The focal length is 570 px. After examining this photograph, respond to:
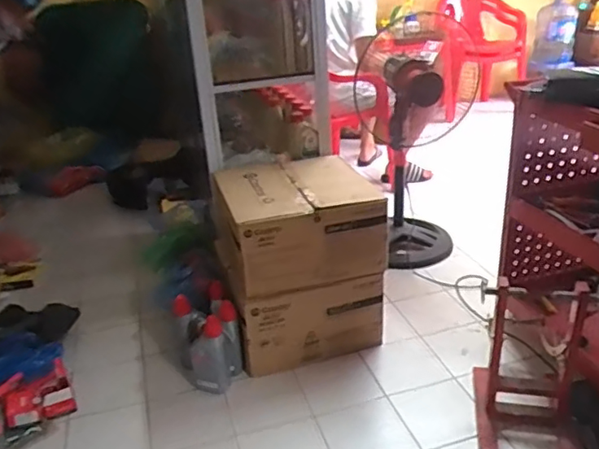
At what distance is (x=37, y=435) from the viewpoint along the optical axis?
145.5 centimetres

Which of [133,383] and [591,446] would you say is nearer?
[591,446]

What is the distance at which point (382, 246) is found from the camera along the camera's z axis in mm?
1604

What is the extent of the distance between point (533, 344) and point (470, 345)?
18.4 cm

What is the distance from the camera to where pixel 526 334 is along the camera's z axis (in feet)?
5.329

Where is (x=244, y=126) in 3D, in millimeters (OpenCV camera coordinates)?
(-222, -396, 2312)

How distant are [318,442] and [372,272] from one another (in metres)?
0.480

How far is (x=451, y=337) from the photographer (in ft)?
5.823

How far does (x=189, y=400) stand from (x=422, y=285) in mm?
947

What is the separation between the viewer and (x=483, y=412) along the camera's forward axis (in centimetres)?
139.0

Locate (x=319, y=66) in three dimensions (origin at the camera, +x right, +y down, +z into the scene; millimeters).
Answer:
(64, -512, 1851)

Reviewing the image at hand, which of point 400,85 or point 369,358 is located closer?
point 369,358

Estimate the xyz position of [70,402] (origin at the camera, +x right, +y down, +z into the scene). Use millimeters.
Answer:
(-608, 472, 1520)

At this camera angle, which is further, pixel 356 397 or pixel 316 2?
pixel 316 2

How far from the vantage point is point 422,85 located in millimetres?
2051

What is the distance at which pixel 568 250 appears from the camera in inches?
71.47

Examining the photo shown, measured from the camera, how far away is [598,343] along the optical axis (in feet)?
6.267

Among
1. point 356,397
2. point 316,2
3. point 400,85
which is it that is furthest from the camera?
point 400,85

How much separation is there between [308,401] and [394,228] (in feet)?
3.323

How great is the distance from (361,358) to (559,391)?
1.800 feet

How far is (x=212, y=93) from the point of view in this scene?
175.3 cm

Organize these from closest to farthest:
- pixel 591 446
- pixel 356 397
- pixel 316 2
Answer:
pixel 591 446 → pixel 356 397 → pixel 316 2

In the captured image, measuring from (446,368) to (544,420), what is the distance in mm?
291
